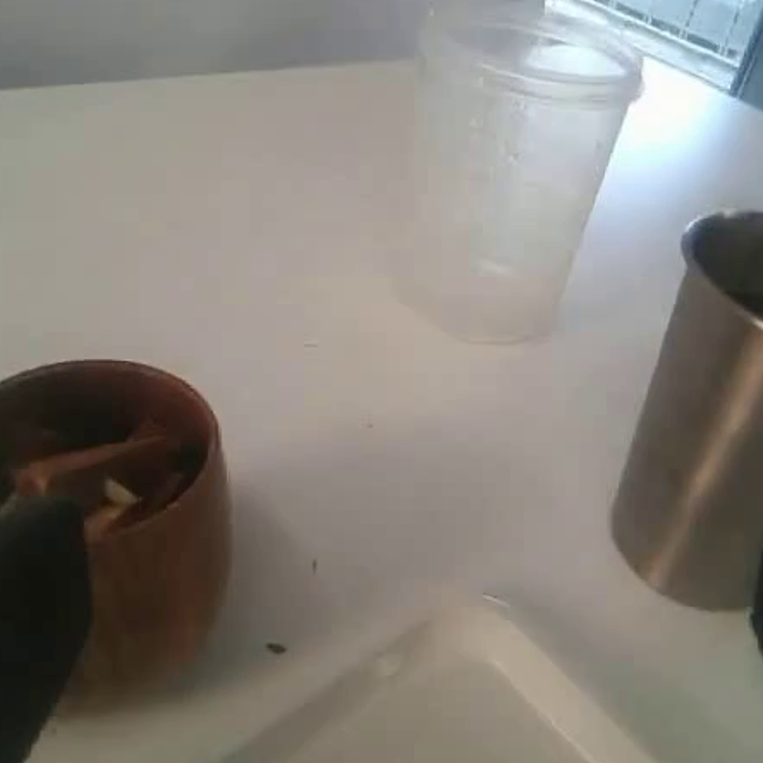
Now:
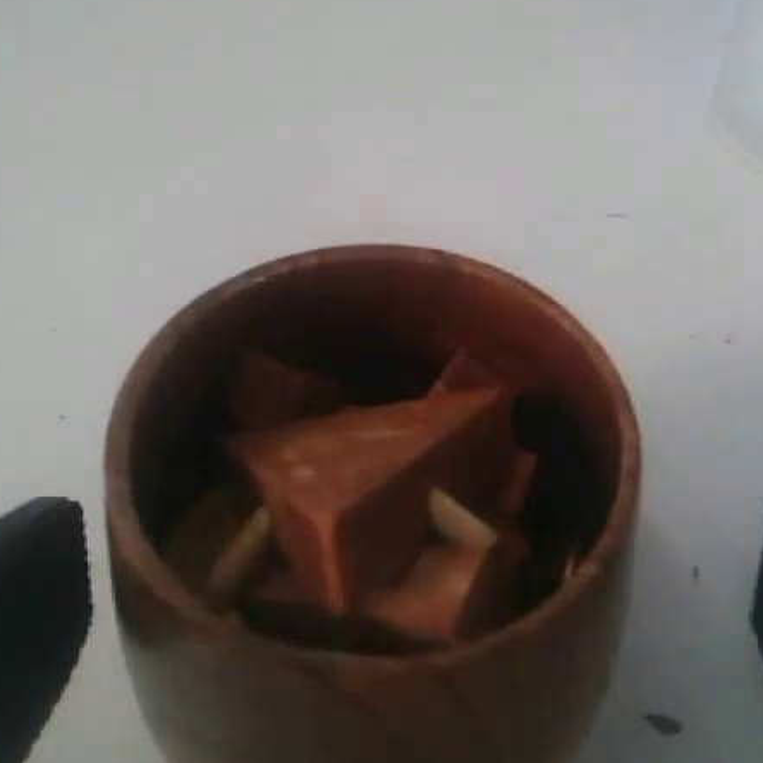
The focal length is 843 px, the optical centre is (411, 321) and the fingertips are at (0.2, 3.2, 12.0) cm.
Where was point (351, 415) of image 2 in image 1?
[74, 450]
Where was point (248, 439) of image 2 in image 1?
[12, 462]
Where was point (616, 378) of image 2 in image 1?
[214, 422]
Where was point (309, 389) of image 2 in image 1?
[53, 440]
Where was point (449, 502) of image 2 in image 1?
[115, 484]
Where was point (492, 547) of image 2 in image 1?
[134, 503]
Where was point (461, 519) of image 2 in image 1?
[120, 492]
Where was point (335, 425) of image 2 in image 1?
[63, 453]
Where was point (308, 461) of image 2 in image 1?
[41, 461]
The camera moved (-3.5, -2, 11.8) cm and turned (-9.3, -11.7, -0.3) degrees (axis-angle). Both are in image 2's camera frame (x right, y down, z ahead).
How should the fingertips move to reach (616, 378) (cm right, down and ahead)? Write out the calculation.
In image 1: (214, 422)
Lens distortion: small
With the camera's turn undone = (214, 422) rotated by (9.3, 11.7, 0.3) degrees = (390, 283)
Disparity in x = 390 − 616 = -226 px
Pixels from centre = 390 − 411 = -21 px
Depth = (focal length × move right − pixels from centre × move ahead) / disparity = (843 × (-3.5) − (-21) × 11.8) / (-226) = (-2950.5 − (-247.8)) / (-226) = -2702.7 / (-226) = 12.0 cm
Right of the camera = (x − centre x) × depth / focal length = (616 − 411) × 12.0 / 843 = 2.9 cm
Down from the camera = (y − centre y) × depth / focal length = (378 − 321) × 12.0 / 843 = 0.8 cm
From the fingertips = (right, down, depth) − fingertips = (2.9, 0.8, 12.0) − (0.2, 3.2, 12.0) = (2.7, -2.4, 0.0) cm
Between the fingers? no
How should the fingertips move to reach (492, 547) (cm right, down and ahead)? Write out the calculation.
In image 1: (134, 503)
Lens distortion: small
With the camera's turn undone = (134, 503) rotated by (9.3, 11.7, 0.3) degrees = (319, 357)
Disparity in y = 357 − 547 = -190 px
Pixels from centre = 357 − 321 = 36 px
Depth = (focal length × move down − pixels from centre × move ahead) / disparity = (843 × (-2) − 36 × 11.8) / (-190) = (-1686 − 424.8) / (-190) = -2110.8 / (-190) = 11.1 cm
Right of the camera = (x − centre x) × depth / focal length = (492 − 411) × 11.1 / 843 = 1.1 cm
Down from the camera = (y − centre y) × depth / focal length = (547 − 321) × 11.1 / 843 = 3.0 cm
From the fingertips = (right, down, depth) − fingertips = (1.1, 3.0, 11.1) − (0.2, 3.2, 12.0) = (0.9, -0.2, -0.9) cm
Between the fingers? yes
